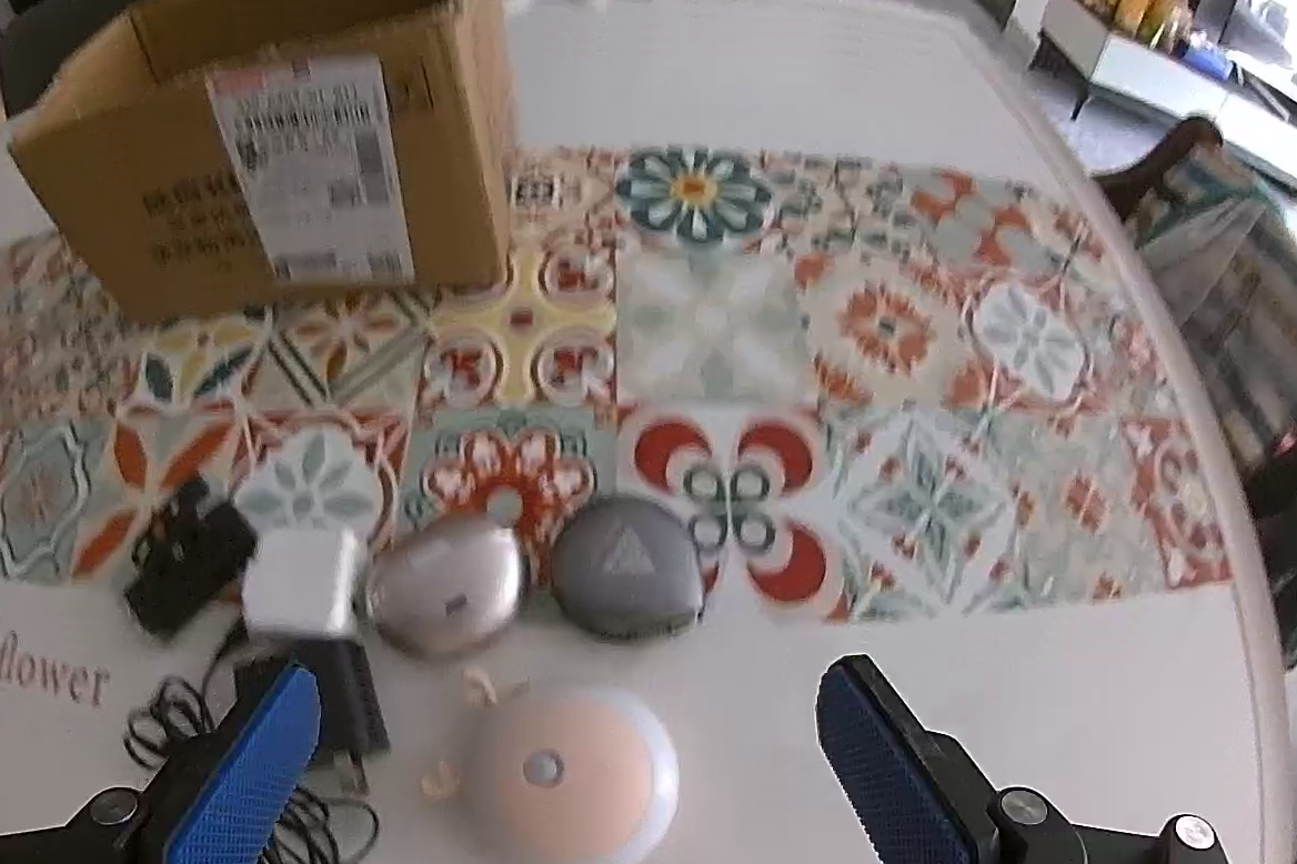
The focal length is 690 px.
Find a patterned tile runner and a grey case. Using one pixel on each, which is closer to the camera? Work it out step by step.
Patterned tile runner: at (891, 378), depth ~ 30.2 cm
Grey case: at (623, 568), depth ~ 23.9 cm
Depths: 23.9 < 30.2
Closer: grey case
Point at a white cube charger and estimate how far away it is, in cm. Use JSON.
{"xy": [304, 589], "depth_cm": 24.2}
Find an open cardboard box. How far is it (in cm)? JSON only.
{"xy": [292, 147], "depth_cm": 24.9}
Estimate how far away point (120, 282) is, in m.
0.314
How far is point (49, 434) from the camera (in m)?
0.325
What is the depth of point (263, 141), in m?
0.244
